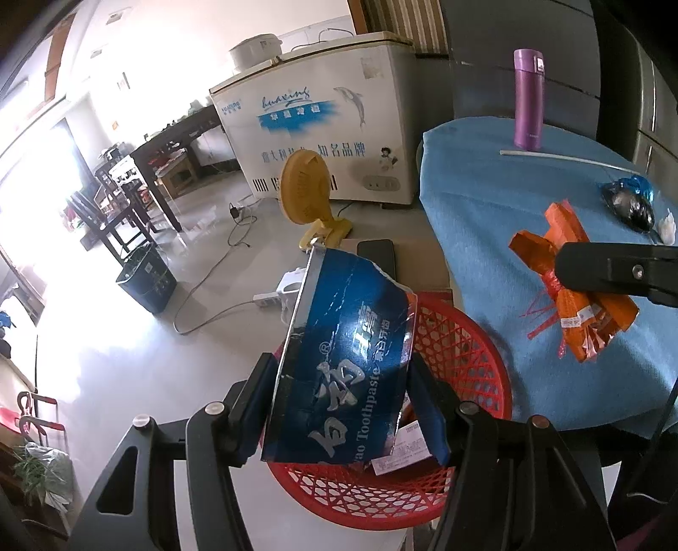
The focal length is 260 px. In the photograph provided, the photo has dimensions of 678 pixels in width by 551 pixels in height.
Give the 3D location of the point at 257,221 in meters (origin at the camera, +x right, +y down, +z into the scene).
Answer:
(-0.511, -0.438, 1.533)

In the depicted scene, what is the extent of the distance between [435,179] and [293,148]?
3.695 ft

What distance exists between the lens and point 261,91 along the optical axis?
0.977m

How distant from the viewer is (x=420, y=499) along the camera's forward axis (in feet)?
0.554

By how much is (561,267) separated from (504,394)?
0.508ft

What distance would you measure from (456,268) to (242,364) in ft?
2.835

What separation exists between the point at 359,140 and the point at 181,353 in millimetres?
1259

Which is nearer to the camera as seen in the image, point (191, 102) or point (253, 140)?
point (253, 140)

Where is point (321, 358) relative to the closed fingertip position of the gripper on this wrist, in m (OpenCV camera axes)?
(-0.006, -0.009, -0.035)

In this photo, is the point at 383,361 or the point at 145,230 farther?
the point at 145,230

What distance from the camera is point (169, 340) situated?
3.513 ft

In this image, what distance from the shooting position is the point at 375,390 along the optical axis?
10.1 centimetres

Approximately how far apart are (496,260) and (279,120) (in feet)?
4.227

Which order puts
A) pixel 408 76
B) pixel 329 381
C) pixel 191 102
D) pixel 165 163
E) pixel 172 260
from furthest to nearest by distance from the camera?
pixel 165 163 > pixel 191 102 > pixel 172 260 > pixel 408 76 > pixel 329 381

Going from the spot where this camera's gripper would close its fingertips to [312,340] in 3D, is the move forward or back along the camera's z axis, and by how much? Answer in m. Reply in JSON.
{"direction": "back", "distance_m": 0.034}

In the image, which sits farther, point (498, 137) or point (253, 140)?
point (253, 140)

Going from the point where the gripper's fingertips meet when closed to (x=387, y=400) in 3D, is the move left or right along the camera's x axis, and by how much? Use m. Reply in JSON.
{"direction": "right", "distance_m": 0.020}

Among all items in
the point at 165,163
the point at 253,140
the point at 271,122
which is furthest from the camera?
the point at 165,163

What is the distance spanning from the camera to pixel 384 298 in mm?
111

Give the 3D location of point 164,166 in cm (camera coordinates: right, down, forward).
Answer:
(-204.7, -146.3, 228.6)

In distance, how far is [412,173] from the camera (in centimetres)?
112.2

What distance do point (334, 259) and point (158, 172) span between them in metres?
3.224

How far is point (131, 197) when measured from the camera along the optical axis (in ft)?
5.450

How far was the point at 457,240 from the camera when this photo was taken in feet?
0.865

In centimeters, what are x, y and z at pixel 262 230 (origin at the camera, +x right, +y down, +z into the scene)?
(-44.3, -35.3, 144.4)

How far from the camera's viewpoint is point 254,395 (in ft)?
0.267

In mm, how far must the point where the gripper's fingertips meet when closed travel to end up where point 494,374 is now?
165
